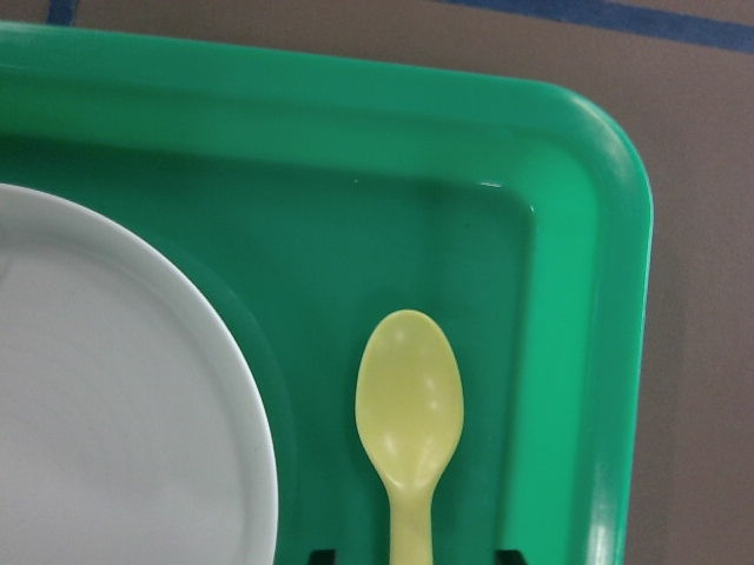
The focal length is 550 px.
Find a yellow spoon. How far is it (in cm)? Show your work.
Pixel: (409, 397)
Opposite edges: (361, 437), (458, 437)
Span in pixels = 458 - 361 = 97 px
Real span: about 2.9 cm
Distance = focal length * real span / span in pixels = 550 * 2.9 / 97 = 16.4 cm
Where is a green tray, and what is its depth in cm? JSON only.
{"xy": [325, 193], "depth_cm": 17.9}
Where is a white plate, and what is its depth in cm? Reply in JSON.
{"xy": [137, 459], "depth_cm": 17.0}
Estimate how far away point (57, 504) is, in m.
0.171
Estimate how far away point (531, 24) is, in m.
0.185
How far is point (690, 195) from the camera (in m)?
0.185
